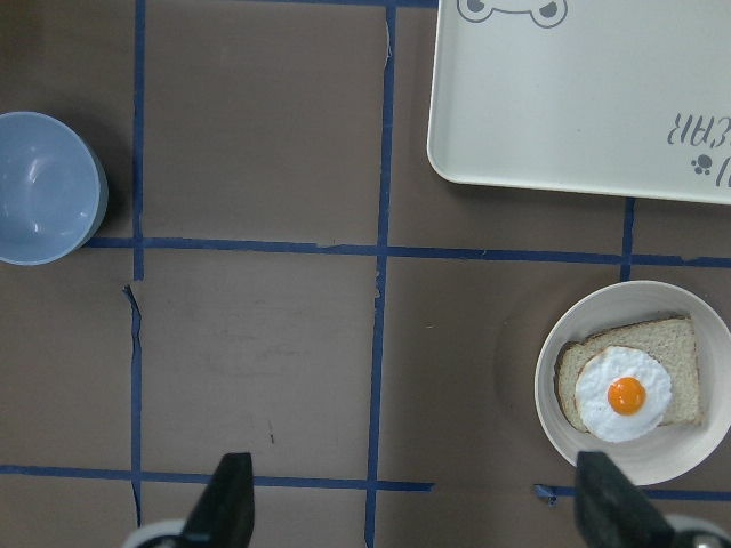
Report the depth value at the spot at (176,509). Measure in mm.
540
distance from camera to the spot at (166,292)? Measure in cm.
52.4
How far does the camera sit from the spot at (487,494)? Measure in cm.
53.8
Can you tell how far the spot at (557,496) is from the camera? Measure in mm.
538
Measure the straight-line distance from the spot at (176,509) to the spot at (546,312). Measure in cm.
42.4
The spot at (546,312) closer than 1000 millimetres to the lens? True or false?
true
